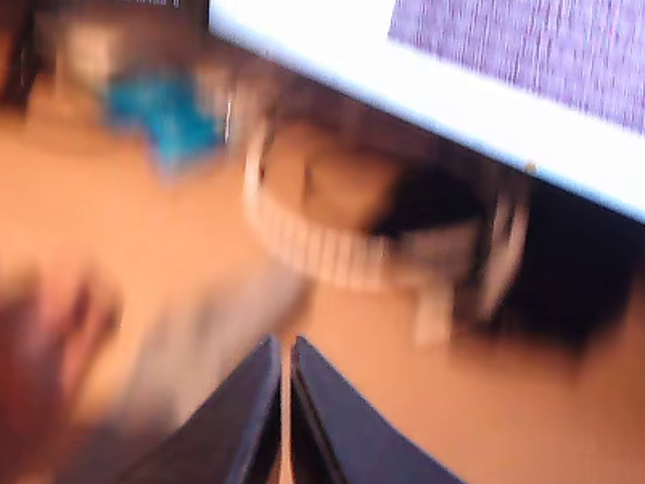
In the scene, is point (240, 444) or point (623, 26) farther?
point (623, 26)

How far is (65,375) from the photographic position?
0.443 m

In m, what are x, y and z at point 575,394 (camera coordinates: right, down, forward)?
(0.158, 0.095, 0.476)

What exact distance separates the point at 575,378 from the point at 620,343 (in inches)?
1.97

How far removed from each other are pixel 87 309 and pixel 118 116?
21.9 centimetres

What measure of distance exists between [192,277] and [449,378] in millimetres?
187

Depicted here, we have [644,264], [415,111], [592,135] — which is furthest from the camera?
[644,264]

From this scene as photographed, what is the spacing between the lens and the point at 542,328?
0.504 meters

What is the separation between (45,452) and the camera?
0.408 m

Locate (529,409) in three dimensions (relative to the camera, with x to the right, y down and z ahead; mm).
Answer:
(127, 102, 464)

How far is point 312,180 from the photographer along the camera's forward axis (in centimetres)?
60.1

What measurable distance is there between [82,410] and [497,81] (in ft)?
1.053

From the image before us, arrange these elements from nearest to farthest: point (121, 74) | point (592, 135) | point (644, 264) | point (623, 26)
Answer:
point (623, 26) < point (592, 135) < point (644, 264) < point (121, 74)

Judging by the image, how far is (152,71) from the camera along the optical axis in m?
0.652

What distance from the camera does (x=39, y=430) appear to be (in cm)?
41.8

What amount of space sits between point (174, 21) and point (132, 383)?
36.6 centimetres

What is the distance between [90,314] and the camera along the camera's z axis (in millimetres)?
468

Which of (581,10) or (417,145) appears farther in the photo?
(417,145)

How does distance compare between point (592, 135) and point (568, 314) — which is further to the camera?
point (568, 314)

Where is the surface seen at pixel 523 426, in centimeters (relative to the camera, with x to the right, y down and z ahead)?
(12.0, 11.1, 45.5)

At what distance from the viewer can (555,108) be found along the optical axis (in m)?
0.443

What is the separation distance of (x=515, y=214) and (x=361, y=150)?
147 mm

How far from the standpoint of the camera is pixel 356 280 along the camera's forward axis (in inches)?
20.72
